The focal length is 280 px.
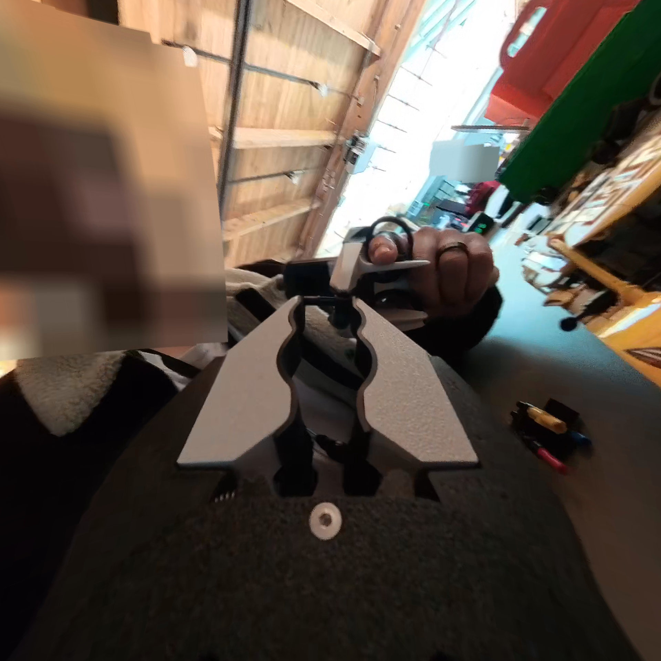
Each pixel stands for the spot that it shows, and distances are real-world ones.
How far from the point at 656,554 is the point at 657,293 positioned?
9.1 cm

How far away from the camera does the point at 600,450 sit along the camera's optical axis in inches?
5.27

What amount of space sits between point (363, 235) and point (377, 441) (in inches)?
6.91

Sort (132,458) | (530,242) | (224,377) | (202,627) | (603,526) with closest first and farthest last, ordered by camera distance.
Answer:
(202,627) < (132,458) < (224,377) < (603,526) < (530,242)

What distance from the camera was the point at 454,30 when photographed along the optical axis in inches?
176.95

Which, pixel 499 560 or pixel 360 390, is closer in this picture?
pixel 499 560

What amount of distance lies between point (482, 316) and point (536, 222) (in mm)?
315

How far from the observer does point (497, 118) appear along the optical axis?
3.512ft

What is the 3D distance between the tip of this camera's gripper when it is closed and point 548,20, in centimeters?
118.4

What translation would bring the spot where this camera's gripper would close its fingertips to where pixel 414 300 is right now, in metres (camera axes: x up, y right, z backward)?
(0.009, 0.068, -0.070)

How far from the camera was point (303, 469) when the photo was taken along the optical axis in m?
0.303

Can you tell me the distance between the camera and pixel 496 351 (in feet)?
0.974

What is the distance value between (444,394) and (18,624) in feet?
0.962

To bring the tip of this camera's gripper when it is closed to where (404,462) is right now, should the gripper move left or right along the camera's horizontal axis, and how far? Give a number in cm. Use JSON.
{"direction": "right", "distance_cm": 1.8}

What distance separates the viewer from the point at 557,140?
0.458 m

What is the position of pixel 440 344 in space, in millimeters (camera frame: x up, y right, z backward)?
(-16, 128, -325)

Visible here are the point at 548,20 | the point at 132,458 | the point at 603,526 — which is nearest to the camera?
the point at 132,458

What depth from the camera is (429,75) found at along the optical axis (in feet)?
15.974

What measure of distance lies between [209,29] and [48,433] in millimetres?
3587

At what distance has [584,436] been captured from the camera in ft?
0.474

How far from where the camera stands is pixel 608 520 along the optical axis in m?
0.113

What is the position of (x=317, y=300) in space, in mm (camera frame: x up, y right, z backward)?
(16, -6, -143)

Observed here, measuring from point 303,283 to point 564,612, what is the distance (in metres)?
0.278

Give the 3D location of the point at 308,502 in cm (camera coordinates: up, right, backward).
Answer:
(-3.2, -0.4, -5.2)

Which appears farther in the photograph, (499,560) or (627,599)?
(627,599)

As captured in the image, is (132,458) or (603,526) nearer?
(132,458)

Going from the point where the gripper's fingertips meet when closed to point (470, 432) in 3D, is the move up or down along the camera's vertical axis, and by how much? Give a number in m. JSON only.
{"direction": "down", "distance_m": 0.041}
